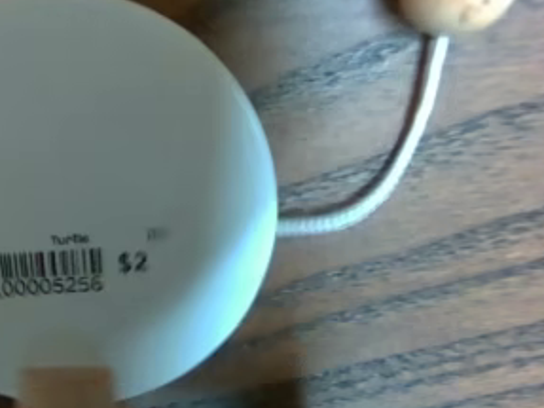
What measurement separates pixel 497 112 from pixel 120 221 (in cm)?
4.9

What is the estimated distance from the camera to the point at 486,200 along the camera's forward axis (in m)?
0.087

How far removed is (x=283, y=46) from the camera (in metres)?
0.077

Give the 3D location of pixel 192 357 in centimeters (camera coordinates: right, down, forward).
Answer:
(-1.0, 1.9, 7.6)

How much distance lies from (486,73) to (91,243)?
0.052 meters

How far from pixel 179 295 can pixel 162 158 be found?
0.054 ft

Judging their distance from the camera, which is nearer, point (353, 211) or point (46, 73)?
point (46, 73)

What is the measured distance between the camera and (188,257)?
7.1 cm

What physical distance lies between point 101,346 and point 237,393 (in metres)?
0.026

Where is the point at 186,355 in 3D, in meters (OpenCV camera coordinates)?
(-0.011, 0.019, 0.075)

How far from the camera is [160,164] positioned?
6.8 cm

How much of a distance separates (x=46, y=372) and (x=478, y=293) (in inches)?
2.35

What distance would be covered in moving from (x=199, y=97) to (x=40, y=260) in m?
0.026

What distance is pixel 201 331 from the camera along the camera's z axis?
7.5cm

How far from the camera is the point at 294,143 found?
81mm

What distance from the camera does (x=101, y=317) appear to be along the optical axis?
0.071 metres

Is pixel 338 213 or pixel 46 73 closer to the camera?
pixel 46 73

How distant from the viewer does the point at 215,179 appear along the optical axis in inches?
2.73

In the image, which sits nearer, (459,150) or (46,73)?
(46,73)

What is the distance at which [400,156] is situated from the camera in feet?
0.270

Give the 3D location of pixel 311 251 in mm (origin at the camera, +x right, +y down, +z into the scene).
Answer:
(5, 6, 85)
